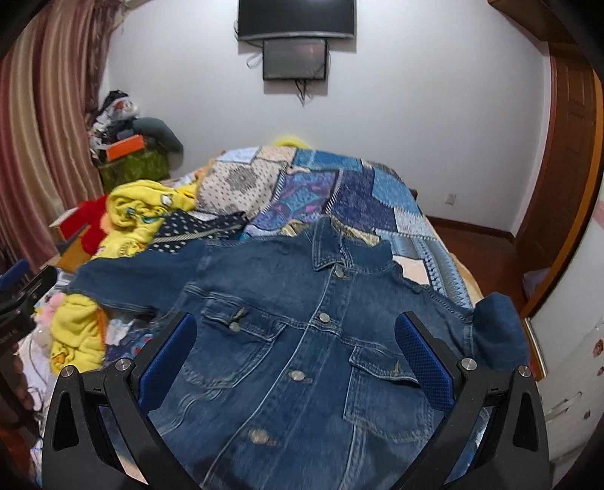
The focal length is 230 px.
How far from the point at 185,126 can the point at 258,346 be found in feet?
5.757

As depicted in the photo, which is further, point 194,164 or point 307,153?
point 194,164

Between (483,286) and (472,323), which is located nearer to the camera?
(472,323)

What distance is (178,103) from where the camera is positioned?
4.360 ft

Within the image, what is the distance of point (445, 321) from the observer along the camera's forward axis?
0.311 metres

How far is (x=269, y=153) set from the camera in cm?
79.8

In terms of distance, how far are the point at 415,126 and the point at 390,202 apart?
0.993 meters

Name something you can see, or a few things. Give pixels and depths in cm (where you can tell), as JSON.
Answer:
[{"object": "patchwork bedspread", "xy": [359, 196], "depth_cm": 66.5}, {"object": "red plush", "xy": [90, 222]}, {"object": "TV", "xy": [298, 19]}, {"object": "dark blue denim jacket", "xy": [302, 332], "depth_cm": 30.1}, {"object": "yellow blanket", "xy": [143, 210], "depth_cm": 53.1}, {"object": "striped curtain", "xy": [34, 132]}]

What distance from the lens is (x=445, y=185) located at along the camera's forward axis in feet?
4.771

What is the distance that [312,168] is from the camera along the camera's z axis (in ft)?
2.495

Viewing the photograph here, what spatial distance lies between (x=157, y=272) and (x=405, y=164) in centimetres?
160.6

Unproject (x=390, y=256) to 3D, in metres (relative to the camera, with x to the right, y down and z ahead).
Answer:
(0.184, 0.011, 0.425)

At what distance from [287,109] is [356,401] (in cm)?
156.4

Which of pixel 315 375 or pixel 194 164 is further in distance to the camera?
pixel 194 164

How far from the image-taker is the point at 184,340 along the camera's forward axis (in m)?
0.090

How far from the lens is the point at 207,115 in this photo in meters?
1.385

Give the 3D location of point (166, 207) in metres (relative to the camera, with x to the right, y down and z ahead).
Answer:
(-0.351, -0.116, 0.561)

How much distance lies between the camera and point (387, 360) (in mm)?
263
